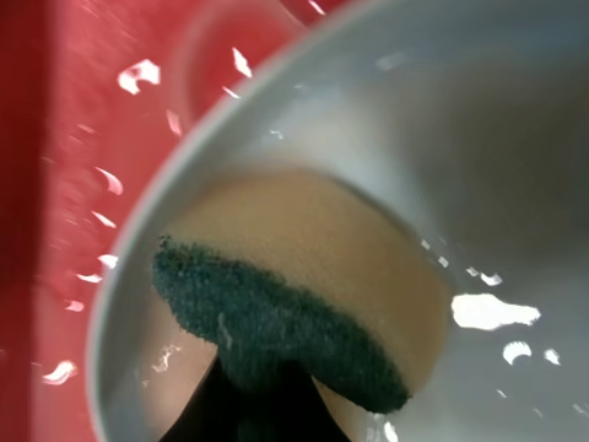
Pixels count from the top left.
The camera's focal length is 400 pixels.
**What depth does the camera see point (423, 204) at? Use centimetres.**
8.9 centimetres

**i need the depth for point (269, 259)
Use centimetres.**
8.6 centimetres

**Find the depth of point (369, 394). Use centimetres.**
10.0 centimetres

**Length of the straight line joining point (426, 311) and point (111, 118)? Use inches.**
3.3 inches

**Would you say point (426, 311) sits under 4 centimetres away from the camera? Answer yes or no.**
No

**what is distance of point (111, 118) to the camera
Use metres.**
0.078 metres

